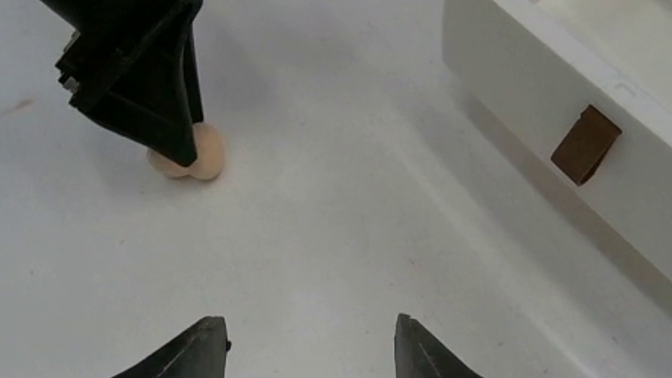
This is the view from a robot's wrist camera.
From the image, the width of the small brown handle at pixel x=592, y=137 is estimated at 0.8 in.
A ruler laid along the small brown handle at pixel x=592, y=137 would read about 1.3 in.
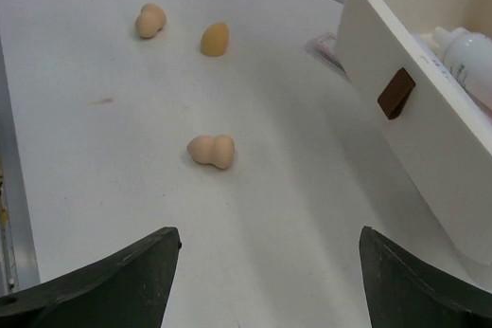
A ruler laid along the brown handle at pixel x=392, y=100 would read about 1.3 in.
